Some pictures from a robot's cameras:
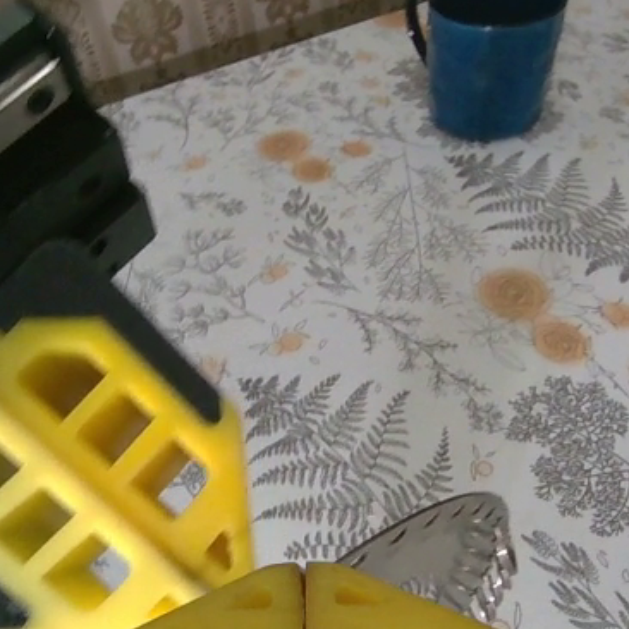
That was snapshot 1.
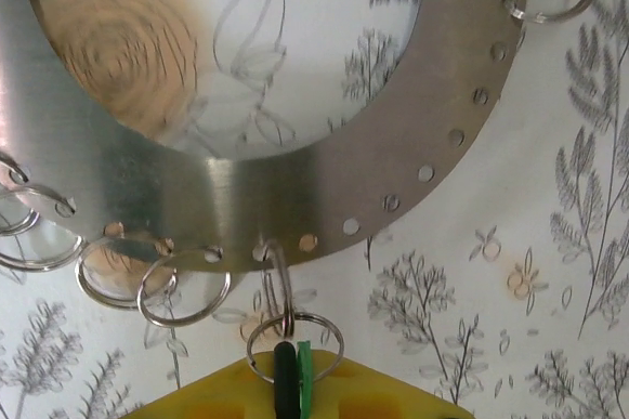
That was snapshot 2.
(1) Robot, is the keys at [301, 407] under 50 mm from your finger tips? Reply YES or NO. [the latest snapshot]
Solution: YES
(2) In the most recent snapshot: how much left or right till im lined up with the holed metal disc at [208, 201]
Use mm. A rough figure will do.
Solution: Left by 20 mm
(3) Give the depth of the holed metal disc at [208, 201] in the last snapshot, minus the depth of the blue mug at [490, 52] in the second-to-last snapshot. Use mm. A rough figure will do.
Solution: -322 mm
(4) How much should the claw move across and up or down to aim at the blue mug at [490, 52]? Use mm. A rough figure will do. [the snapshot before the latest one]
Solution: Right by 127 mm / up by 60 mm
